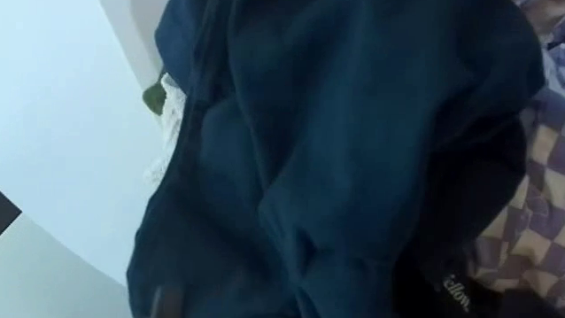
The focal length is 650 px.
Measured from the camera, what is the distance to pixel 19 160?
773mm

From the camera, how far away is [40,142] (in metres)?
0.740

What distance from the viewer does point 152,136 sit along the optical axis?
67.0 centimetres

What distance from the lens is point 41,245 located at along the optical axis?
1523 mm

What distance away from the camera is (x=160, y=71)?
1.451 ft

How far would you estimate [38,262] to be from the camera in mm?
1477

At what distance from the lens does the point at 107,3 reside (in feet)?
1.382
